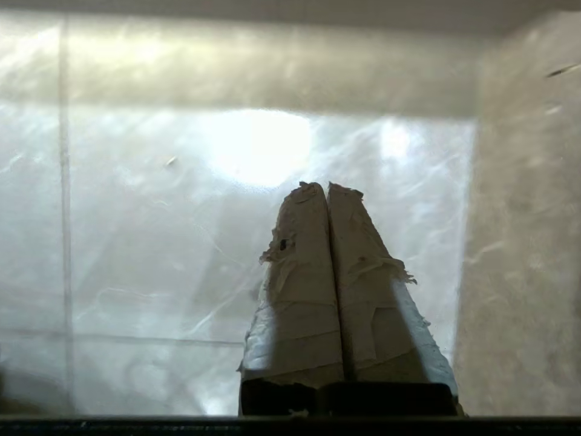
How far away does the surface at column 486, row 122 sit from the point where this was shot (centimetres)? -> 50.8 cm
How far from the camera would you say the surface at column 372, row 161 is (centimetres)? -> 53.7 cm
Could you estimate how far the surface at column 428, row 158 is from the camera (centimetres)? -> 53.7 cm
How much distance lies between the surface at column 486, row 122 and the surface at column 428, row 158, point to point (centimetres)? -> 8.4 cm
depth from camera for the surface at column 69, row 24
Measure in centimetres. -> 51.5 cm
